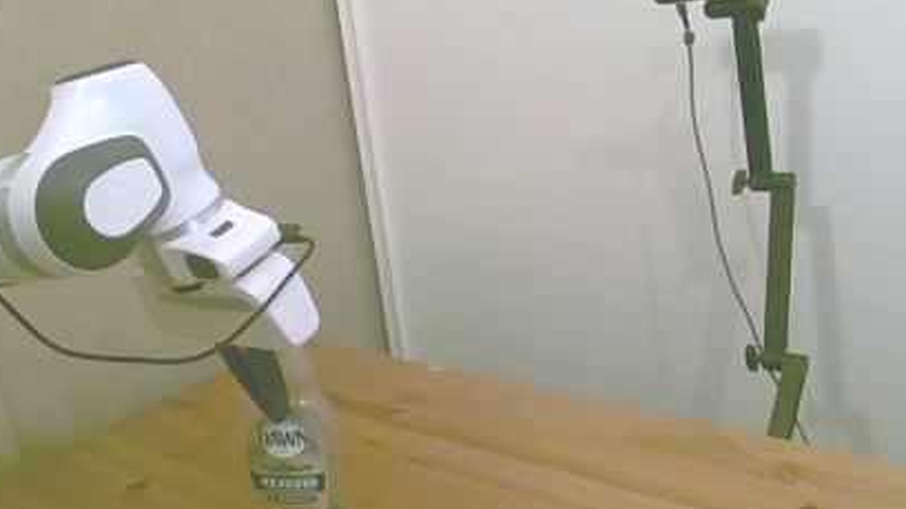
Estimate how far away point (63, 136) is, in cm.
60.8
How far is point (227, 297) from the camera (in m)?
0.712
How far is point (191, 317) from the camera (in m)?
0.761
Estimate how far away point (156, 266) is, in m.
0.694
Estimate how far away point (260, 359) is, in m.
0.759
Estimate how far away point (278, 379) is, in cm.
78.1
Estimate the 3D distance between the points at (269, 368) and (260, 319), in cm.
9.0
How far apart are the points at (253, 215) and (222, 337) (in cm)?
11.8
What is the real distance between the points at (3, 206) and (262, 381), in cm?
26.9
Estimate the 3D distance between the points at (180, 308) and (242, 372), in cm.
7.9
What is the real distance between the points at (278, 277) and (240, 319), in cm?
6.1
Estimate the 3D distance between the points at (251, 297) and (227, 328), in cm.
7.7
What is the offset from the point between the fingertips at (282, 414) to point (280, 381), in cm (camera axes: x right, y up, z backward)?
0.1, 3.4, 1.9
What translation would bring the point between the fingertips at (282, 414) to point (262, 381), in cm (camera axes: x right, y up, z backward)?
-1.1, 3.7, 3.7
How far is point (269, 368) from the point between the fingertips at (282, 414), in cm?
5.8
